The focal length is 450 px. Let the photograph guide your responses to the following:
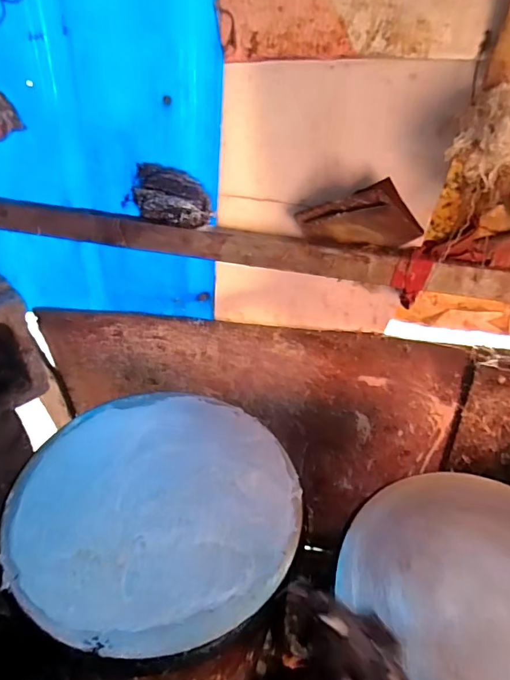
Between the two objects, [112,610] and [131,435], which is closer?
[112,610]

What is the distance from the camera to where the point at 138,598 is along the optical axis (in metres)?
0.494

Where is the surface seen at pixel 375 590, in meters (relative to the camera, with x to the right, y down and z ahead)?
(0.137, 0.284, 0.514)

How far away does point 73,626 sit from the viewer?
1.537 ft

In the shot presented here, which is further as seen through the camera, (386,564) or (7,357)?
(7,357)

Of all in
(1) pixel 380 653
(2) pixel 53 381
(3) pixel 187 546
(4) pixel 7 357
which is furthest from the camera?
(2) pixel 53 381

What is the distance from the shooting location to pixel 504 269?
67.2cm

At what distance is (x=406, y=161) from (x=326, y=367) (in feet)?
1.283

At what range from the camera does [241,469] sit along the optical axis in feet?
2.100

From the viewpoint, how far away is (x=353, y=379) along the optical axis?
0.874 meters

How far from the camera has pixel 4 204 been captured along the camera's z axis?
2.440 ft

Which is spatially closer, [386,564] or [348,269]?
[386,564]

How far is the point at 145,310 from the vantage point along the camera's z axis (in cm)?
87.3

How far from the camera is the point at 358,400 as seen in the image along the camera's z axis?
2.959ft

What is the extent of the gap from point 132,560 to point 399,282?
0.524 metres

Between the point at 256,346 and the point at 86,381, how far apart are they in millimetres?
424

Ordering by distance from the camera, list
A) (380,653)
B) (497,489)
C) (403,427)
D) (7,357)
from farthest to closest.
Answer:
(403,427) > (7,357) > (497,489) > (380,653)

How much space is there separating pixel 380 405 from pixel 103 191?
648 mm

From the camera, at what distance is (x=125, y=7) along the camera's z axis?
581mm

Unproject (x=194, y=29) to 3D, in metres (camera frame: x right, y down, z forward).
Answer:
(-0.080, -0.410, 0.598)

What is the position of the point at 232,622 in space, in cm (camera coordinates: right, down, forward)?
(-2.4, 30.4, 48.8)

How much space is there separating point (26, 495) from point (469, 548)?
56.1 centimetres

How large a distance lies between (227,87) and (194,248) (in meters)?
0.232
